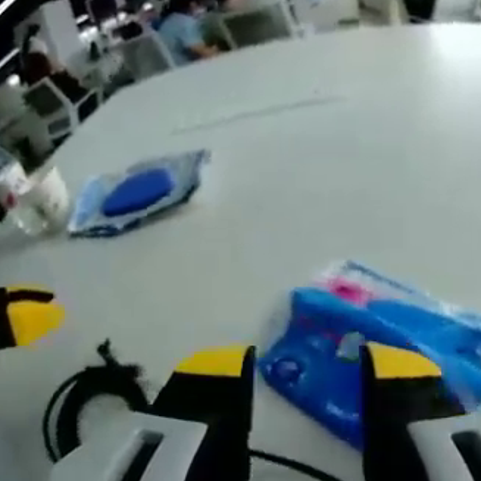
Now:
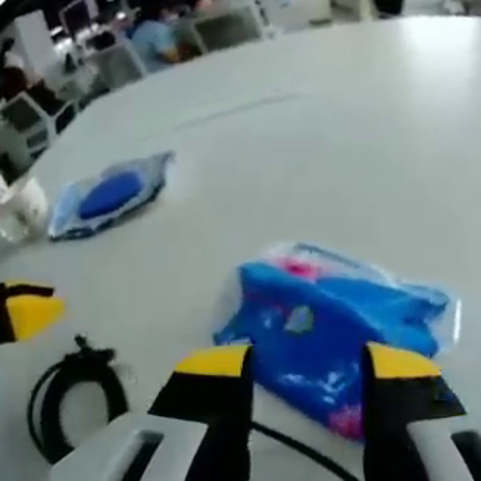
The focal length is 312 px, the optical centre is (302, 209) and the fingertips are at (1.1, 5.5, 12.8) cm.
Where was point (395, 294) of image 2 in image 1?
[447, 322]
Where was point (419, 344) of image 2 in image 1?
[476, 379]
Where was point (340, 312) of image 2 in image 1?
[397, 343]
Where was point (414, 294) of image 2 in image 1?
[463, 323]
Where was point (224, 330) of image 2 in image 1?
[268, 353]
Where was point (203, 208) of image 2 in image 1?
[240, 214]
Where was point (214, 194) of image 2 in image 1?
[251, 200]
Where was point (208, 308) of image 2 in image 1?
[251, 328]
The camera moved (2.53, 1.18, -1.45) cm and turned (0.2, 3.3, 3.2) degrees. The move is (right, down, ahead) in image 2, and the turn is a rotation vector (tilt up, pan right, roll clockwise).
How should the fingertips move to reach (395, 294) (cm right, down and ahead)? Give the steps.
In image 1: (447, 322)
Lens distortion: too large to triangulate
Depth ≈ 19.7 cm
Right of the camera ≈ 6.3 cm
Down from the camera ≈ 5.7 cm
From the fingertips = (right, down, depth) − fingertips = (6.3, 5.7, 19.7) − (1.1, 5.5, 12.8) = (5.2, 0.2, 6.9) cm
Between the fingers? no
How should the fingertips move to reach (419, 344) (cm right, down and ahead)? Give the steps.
In image 1: (476, 379)
Lens distortion: too large to triangulate
Depth ≈ 14.3 cm
Right of the camera ≈ 6.1 cm
Down from the camera ≈ 7.0 cm
From the fingertips = (right, down, depth) − fingertips = (6.1, 7.0, 14.3) − (1.1, 5.5, 12.8) = (5.0, 1.5, 1.5) cm
Between the fingers? no
